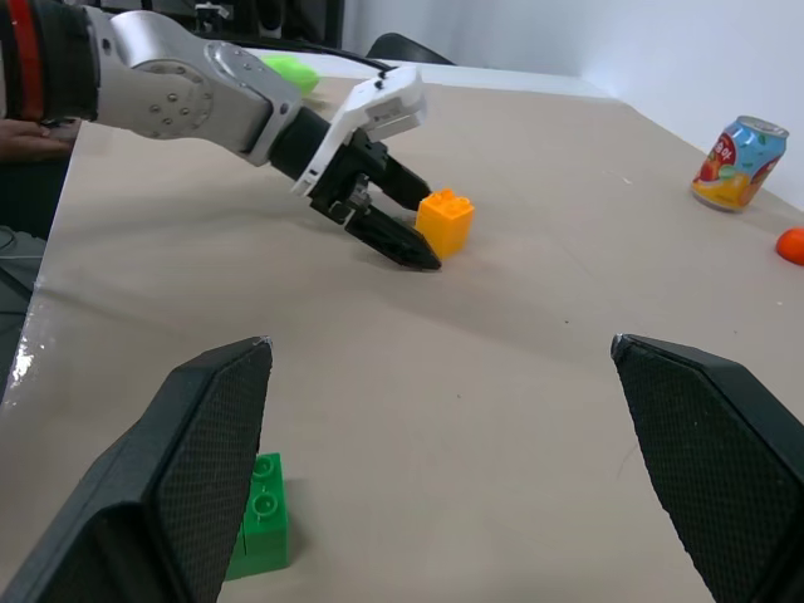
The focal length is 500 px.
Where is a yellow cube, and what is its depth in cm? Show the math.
Position in the image: (445, 214)
Opposite edges: (428, 197), (464, 241)
Size in pixels = sqrt((464 - 428)^2 + (241 - 197)^2) = 57 px
Physical size: about 4.4 cm
Depth = focal length * physical size / size in pixels = 500 * 4.4 / 57 = 38.6 cm
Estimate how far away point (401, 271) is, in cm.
34.9
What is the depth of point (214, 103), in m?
0.289
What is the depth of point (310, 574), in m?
0.191
